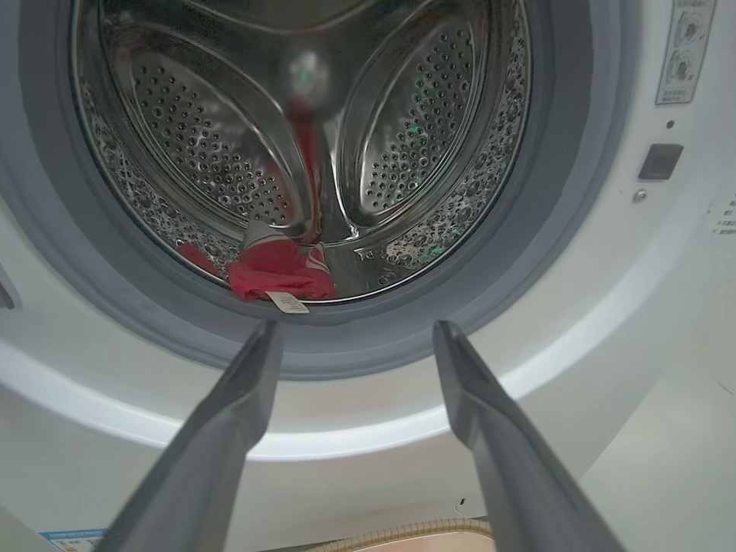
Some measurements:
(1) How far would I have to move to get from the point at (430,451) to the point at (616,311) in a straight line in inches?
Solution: Around 7.2 inches.
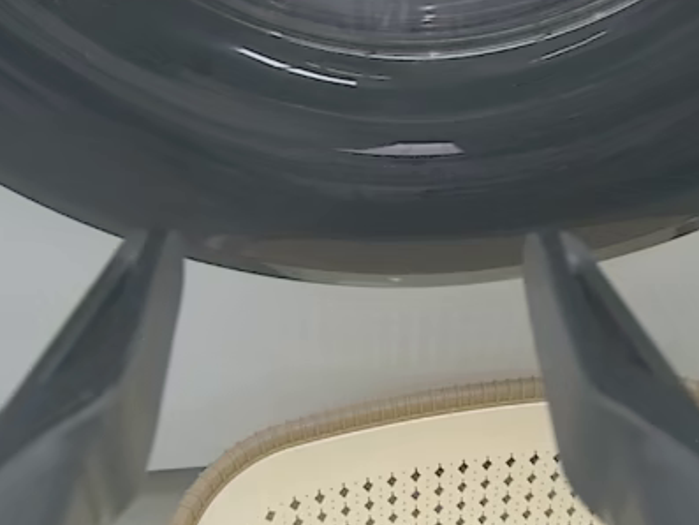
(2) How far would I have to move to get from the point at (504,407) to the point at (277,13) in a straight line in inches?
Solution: Around 8.3 inches.
